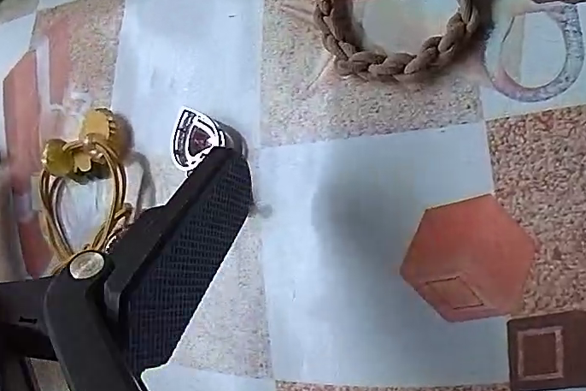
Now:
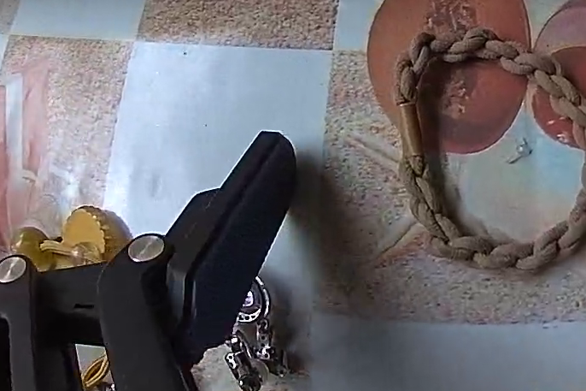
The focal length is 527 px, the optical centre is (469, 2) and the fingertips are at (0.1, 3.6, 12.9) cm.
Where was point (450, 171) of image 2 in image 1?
[355, 13]
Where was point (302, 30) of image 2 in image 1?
out of view
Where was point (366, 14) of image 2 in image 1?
out of view
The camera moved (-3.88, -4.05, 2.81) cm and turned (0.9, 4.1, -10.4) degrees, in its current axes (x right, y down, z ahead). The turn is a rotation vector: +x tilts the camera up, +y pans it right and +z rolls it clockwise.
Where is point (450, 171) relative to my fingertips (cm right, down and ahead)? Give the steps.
In image 1: (355, 13)
Lens distortion: small
Without the rotation = (355, 13) rotated by (-0.9, -4.1, 10.4) degrees = (314, -3)
Disparity in y = -3 - 171 = -174 px
Pixels from centre = -3 - 2 = -5 px
Depth = (focal length * move down - pixels from centre * move ahead) / disparity = (527 * (-4.05) - (-5) * 2.81) / (-174) = (-2134.35 - (-14.05)) / (-174) = -2120.3 / (-174) = 12.2 cm
Right of the camera: about -0.5 cm
Down from the camera: about 4.1 cm
From the fingertips = (right, down, depth) - fingertips = (-0.5, 4.1, 12.2) - (0.1, 3.6, 12.9) = (-0.6, 0.5, -0.7) cm
Between the fingers? yes
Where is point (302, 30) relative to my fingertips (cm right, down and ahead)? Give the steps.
In image 1: out of view, so can't triangulate
Depth: about 13.5 cm
Right of the camera = (x - centre x) * depth / focal length = (302 - 469) * 13.5 / 527 = -4.3 cm
Down from the camera = (y - centre y) * depth / focal length = (30 - 2) * 13.5 / 527 = 0.7 cm
From the fingertips = (right, down, depth) - fingertips = (-4.3, 0.7, 13.5) - (0.1, 3.6, 12.9) = (-4.4, -2.9, 0.6) cm
Between the fingers? no
